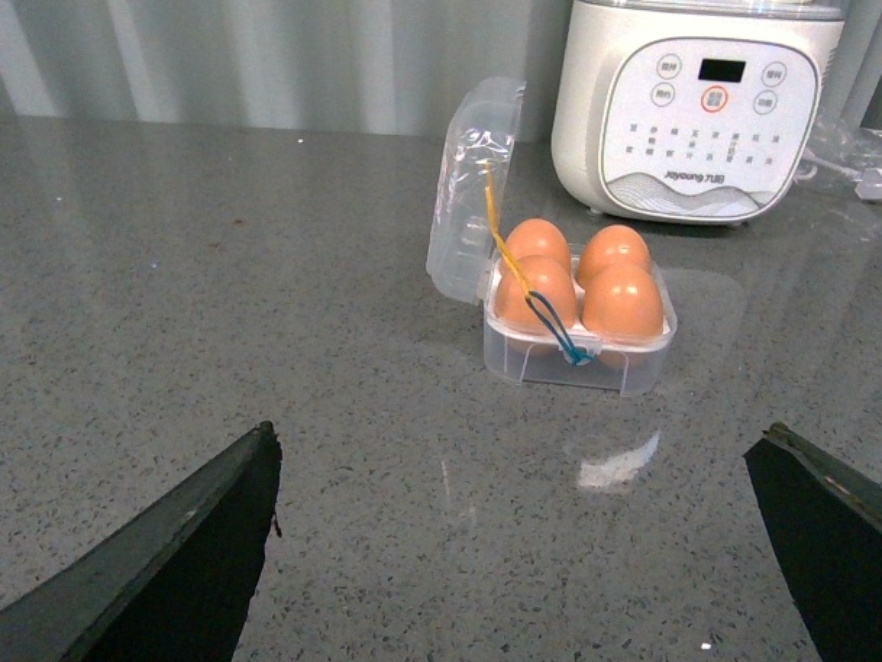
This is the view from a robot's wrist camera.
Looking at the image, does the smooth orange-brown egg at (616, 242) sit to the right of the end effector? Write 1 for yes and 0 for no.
1
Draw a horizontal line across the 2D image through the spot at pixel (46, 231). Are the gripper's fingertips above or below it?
below
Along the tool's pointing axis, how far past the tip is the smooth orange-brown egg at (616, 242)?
231 millimeters
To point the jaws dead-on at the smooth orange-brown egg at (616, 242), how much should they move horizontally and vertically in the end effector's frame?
right: 79 millimeters and down: 56 millimeters
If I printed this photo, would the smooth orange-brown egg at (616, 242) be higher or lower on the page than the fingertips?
higher
